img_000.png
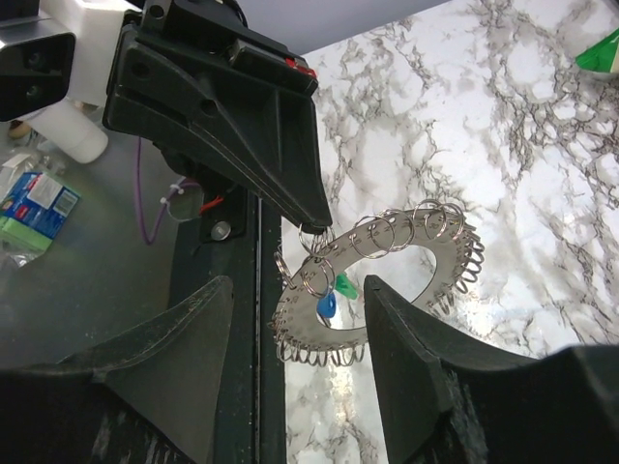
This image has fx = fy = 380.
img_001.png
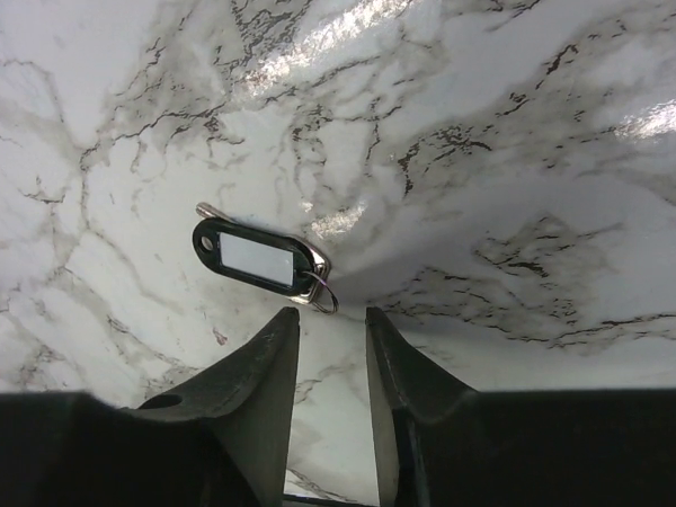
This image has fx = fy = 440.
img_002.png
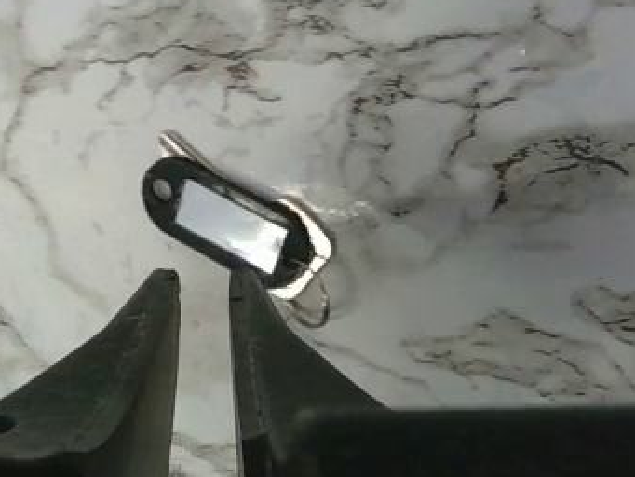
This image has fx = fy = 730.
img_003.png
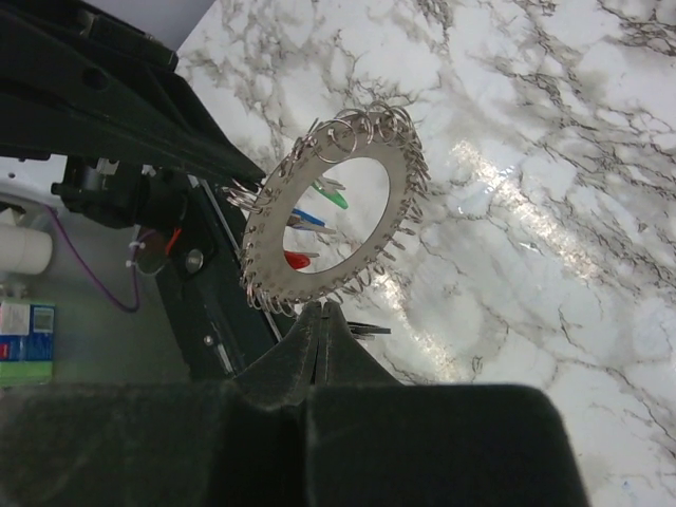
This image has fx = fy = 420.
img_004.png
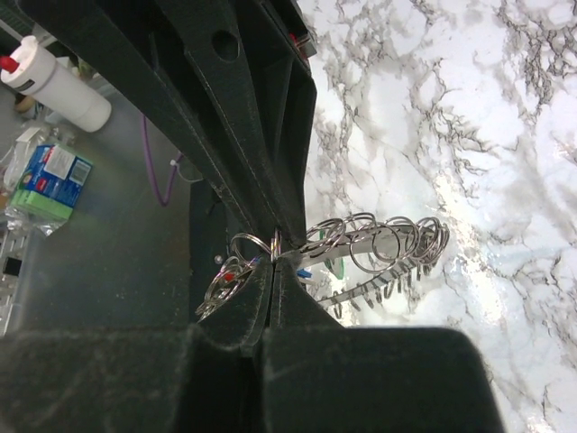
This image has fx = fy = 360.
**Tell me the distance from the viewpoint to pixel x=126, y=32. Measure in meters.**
I'd say 0.110m.

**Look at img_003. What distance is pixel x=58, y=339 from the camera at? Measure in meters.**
Depth: 0.657m.

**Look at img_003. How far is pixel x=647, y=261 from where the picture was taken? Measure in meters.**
Estimated at 0.279m.

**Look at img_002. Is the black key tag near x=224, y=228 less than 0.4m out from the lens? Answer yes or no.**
Yes

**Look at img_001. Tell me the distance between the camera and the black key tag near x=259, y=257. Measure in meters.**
I'd estimate 0.154m.

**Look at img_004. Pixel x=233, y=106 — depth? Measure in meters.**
Roughly 0.122m.

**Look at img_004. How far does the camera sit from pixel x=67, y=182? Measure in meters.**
That's 0.628m.

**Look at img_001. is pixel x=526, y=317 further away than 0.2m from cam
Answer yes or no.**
No

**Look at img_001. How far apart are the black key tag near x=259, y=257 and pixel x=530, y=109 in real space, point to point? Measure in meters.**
Around 0.096m, point to point.

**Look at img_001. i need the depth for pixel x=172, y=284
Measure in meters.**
Pixel x=172, y=284 sits about 0.190m away.

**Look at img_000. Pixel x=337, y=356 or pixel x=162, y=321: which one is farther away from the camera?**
Farther: pixel x=337, y=356

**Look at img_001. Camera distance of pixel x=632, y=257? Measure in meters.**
Close to 0.107m.

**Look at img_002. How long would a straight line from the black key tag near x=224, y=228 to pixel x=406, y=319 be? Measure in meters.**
Somewhere around 0.050m.

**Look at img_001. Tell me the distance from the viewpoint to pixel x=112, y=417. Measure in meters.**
Approximately 0.040m.

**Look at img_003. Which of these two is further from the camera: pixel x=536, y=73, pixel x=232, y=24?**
The farther one is pixel x=232, y=24.

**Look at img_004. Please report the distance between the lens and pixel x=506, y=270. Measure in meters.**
Approximately 0.331m.

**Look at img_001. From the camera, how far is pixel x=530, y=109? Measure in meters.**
0.100m, roughly.

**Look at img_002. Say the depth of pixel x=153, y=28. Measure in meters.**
0.173m.

